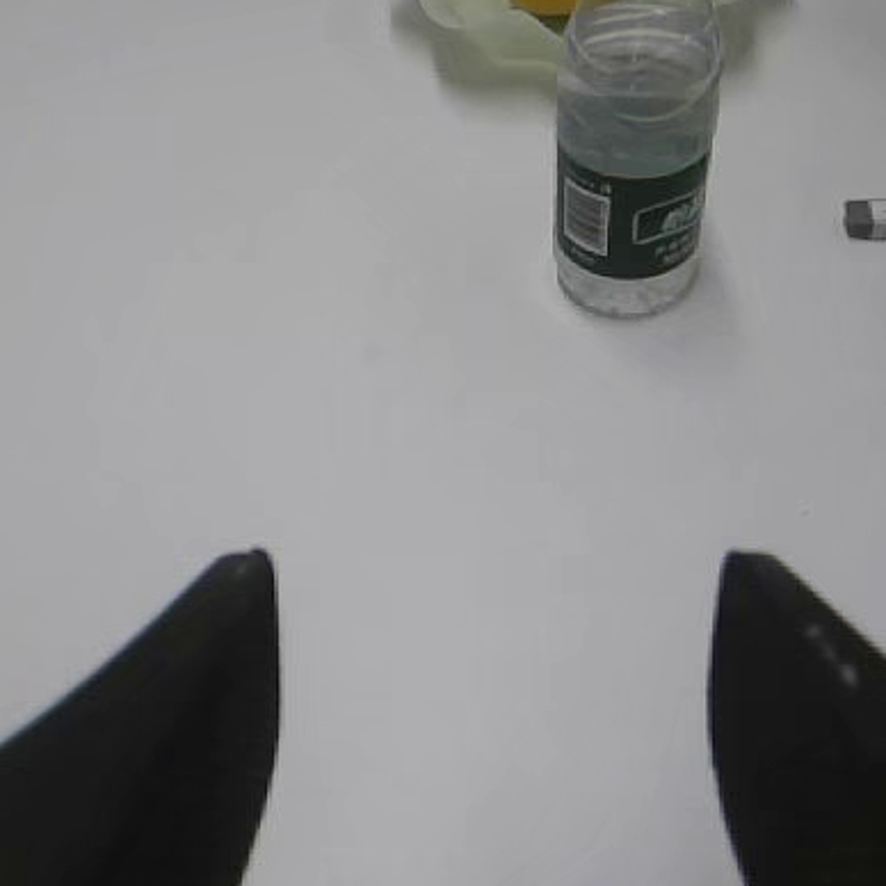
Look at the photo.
Question: Please report the left/right offset of the bottle located at column 640, row 74 from the gripper.
A. right: 0.053 m B. left: 0.053 m
Answer: A. right: 0.053 m

Question: Distance from the jaw tips to the bottle located at column 640, row 74 along the approach axis?
A. 0.167 m B. 0.276 m
Answer: B. 0.276 m

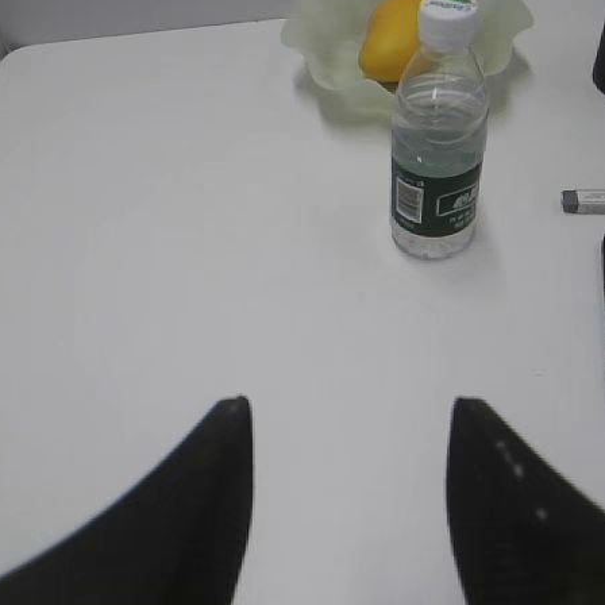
Question: Please report the left/right offset of the bottle located at column 439, row 106 from the gripper.
A. right: 0.054 m B. left: 0.054 m
Answer: A. right: 0.054 m

Question: Distance from the jaw tips to the bottle located at column 439, row 106 along the approach axis?
A. 0.278 m B. 0.151 m
Answer: A. 0.278 m

